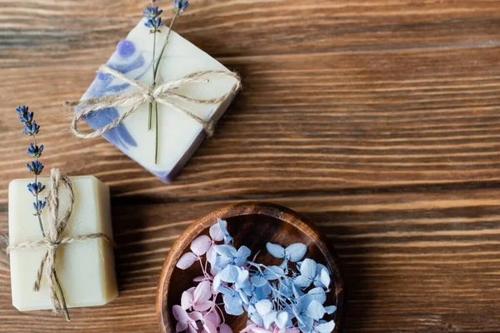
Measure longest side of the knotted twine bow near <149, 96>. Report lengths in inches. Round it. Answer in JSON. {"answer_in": 4}
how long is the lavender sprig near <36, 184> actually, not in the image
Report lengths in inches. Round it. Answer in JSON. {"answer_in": 5}
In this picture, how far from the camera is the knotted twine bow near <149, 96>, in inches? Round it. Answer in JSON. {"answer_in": 19}
